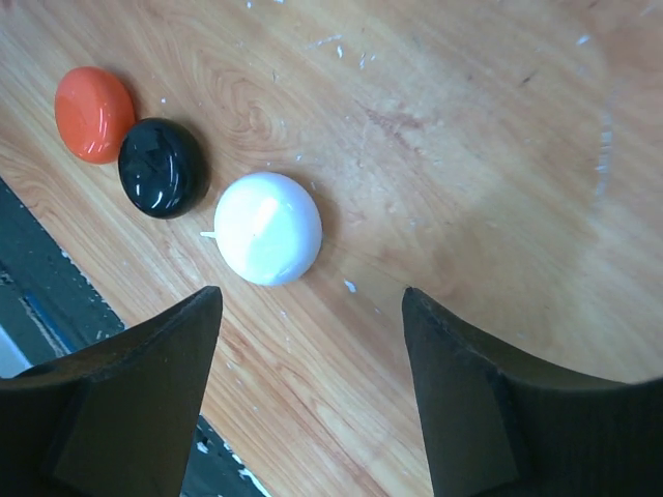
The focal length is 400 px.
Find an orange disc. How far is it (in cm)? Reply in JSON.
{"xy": [95, 116], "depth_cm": 19.9}
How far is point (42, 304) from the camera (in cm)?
29.7
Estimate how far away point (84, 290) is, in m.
0.272
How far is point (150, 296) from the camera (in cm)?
24.2
